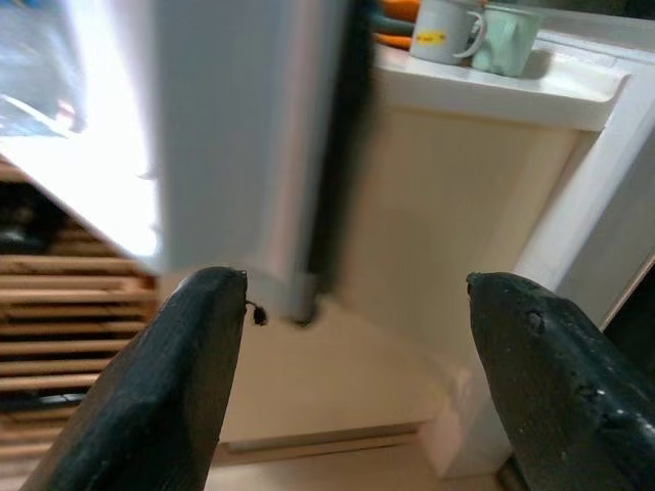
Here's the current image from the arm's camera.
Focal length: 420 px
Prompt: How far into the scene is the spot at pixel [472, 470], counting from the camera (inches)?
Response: Approx. 34.3in.

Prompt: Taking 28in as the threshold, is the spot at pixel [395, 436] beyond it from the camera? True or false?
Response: True.

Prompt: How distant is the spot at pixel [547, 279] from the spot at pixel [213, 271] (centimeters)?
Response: Approx. 66.0cm.

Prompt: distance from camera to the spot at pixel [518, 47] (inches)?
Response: Approx. 22.8in.

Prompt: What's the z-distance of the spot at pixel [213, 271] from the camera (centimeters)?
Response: Approx. 9.0cm.

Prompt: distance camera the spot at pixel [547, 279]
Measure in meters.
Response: Approx. 0.638m.

